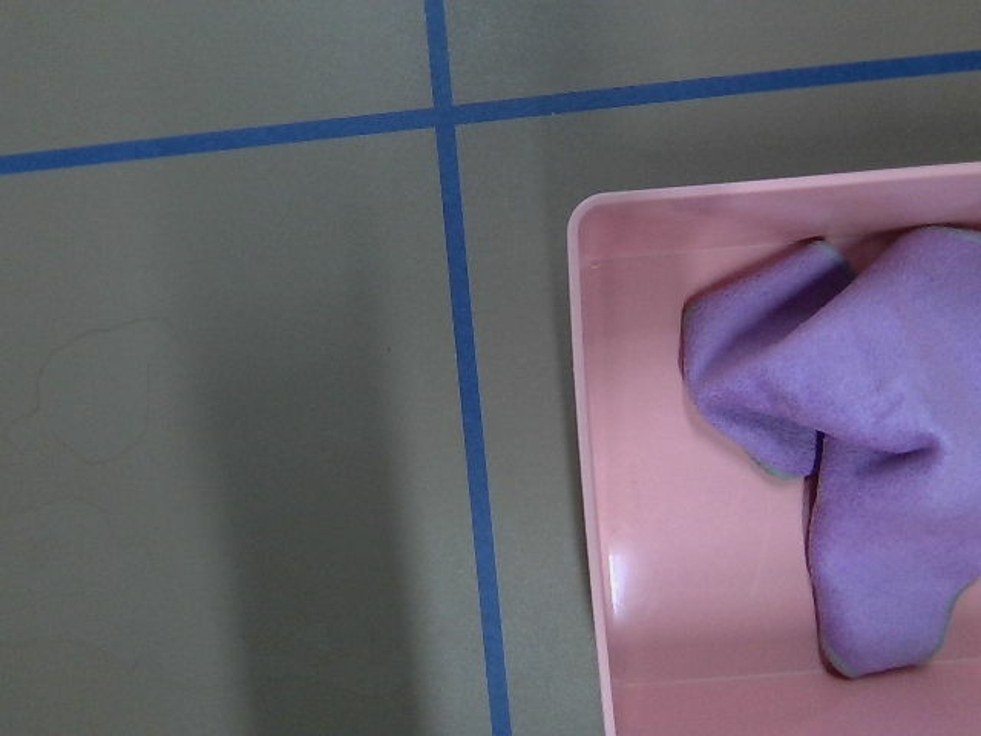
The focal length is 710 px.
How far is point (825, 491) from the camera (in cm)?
33.9
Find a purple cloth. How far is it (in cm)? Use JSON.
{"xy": [859, 445], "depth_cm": 32.3}
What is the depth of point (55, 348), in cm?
37.5
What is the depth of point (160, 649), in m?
0.375
